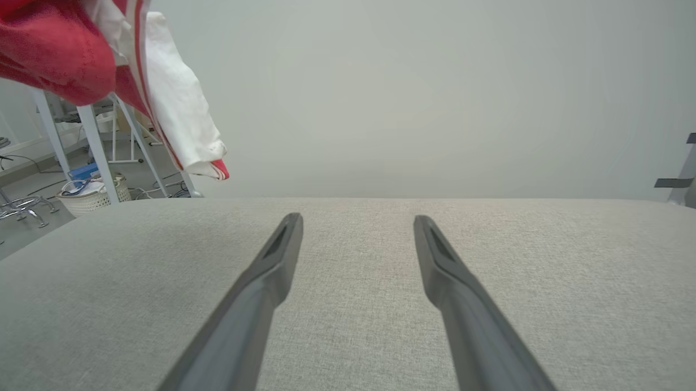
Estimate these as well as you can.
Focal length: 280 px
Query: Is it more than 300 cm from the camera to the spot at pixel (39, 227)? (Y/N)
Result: N.
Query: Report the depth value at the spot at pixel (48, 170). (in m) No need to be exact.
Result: Approximately 2.28 m.
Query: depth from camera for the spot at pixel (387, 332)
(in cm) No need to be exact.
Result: Approximately 22 cm.
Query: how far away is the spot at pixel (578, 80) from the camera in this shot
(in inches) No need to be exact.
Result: Approximately 18 in.
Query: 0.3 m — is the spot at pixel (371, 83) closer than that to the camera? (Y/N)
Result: N.
